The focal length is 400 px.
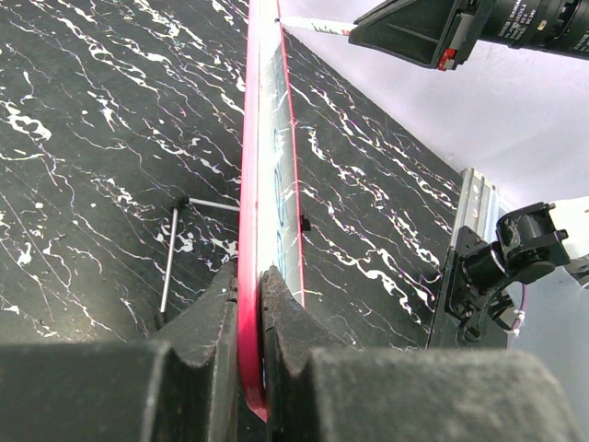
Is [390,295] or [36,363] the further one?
[390,295]

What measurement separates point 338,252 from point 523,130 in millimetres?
475

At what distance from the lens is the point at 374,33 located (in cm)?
36.4

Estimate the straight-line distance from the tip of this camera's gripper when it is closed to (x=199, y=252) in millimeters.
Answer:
283

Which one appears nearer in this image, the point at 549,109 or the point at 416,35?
the point at 416,35

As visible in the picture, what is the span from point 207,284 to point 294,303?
321 millimetres

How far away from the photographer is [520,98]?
727mm

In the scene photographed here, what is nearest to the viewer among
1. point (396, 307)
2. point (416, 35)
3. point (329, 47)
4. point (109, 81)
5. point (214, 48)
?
point (416, 35)

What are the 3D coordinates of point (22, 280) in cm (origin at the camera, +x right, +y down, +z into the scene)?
(-22.9, 5.0, 31.3)

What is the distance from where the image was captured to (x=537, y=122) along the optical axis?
2.437ft

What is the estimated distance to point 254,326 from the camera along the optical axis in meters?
0.111

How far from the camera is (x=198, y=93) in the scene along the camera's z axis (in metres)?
0.546

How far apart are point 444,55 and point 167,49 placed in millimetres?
391

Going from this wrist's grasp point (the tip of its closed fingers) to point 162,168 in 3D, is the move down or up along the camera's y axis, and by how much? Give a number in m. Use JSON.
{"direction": "up", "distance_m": 0.080}

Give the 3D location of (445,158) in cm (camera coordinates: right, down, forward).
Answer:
(30.1, -12.4, 82.7)

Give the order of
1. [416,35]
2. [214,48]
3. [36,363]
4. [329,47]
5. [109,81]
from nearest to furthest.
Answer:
[36,363]
[416,35]
[109,81]
[214,48]
[329,47]

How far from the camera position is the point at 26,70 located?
417 millimetres

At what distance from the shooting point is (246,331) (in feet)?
0.359

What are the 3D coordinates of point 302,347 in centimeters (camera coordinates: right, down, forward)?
(0.1, 2.3, 7.2)

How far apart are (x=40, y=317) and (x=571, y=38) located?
1.562 ft

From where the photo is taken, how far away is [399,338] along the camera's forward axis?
0.509 metres

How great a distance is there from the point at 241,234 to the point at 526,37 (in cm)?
32.2

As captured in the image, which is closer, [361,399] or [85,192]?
[361,399]

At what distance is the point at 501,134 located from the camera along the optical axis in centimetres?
78.0

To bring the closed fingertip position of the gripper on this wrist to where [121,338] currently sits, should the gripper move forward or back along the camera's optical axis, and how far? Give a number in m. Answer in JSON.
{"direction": "forward", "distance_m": 0.184}

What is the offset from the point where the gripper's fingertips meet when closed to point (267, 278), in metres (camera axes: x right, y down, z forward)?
(0.008, -0.002, -0.028)

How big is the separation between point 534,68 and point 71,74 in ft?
2.317
